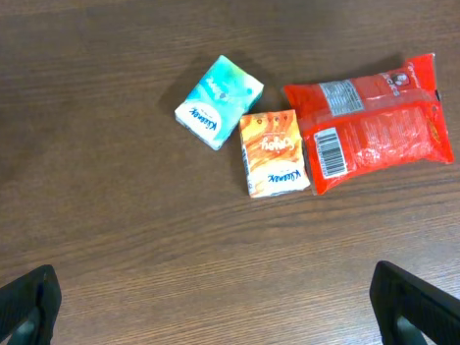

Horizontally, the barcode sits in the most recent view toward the right.
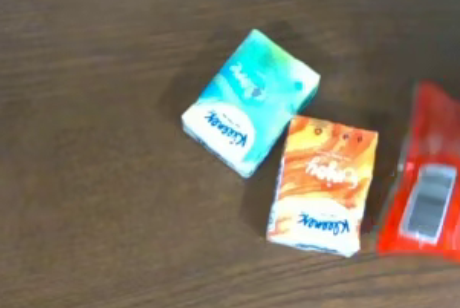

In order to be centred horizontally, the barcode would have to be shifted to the left.
